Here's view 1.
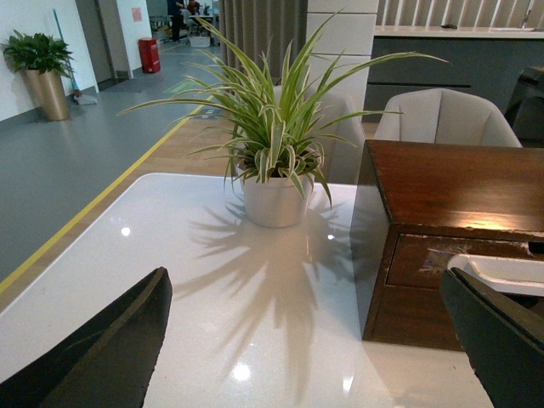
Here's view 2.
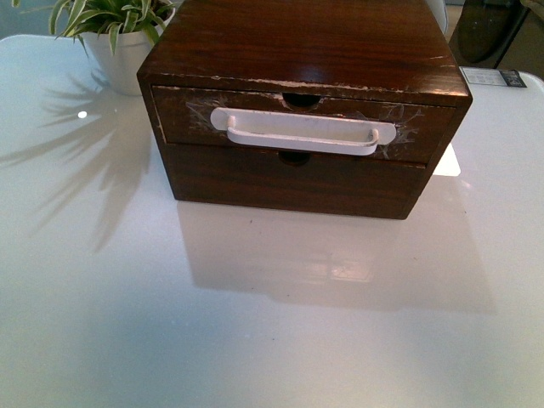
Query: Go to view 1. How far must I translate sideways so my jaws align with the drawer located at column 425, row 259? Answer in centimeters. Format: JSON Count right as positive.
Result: {"right_cm": 16.7}
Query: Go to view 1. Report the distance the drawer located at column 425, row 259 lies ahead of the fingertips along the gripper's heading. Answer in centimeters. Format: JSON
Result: {"value_cm": 22.7}
